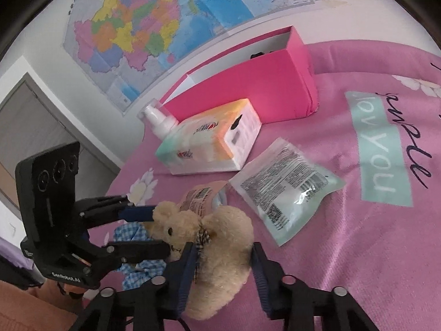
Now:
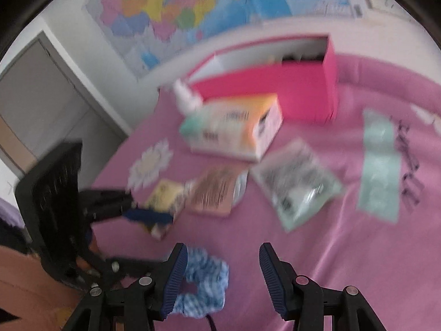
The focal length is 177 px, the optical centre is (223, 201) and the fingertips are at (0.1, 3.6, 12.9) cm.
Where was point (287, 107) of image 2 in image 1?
[263, 109]
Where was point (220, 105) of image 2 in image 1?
[192, 120]
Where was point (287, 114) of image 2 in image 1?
[265, 116]
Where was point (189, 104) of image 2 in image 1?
[163, 127]
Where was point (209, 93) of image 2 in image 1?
[182, 112]
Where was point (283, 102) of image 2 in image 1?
[257, 104]
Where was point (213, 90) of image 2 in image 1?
[186, 108]
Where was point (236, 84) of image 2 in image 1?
[206, 95]
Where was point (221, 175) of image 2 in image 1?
[200, 194]
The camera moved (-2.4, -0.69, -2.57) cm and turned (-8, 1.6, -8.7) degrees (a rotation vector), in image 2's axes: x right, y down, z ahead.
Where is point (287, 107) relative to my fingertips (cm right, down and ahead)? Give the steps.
In image 1: (263, 109)
Lens distortion: too large to triangulate
Estimated depth ≈ 21.4 cm
Right of the camera ≈ 9.0 cm
Down from the camera ≈ -13.3 cm
Offset = (right, down, depth) - fingertips = (9.0, -13.3, 21.4) - (0.1, 3.6, 12.9) = (8.9, -16.9, 8.5) cm
Is that point where the fingertips would close? no
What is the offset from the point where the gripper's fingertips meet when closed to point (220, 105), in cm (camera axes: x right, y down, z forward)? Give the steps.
In image 1: (192, 120)
Lens distortion: too large to triangulate
Estimated depth ≈ 22.6 cm
Right of the camera ≈ -0.5 cm
Down from the camera ≈ -13.7 cm
Offset = (right, down, depth) - fingertips = (-0.5, -13.7, 22.6) - (0.1, 3.6, 12.9) = (-0.6, -17.3, 9.7) cm
Is that point where the fingertips would close? no
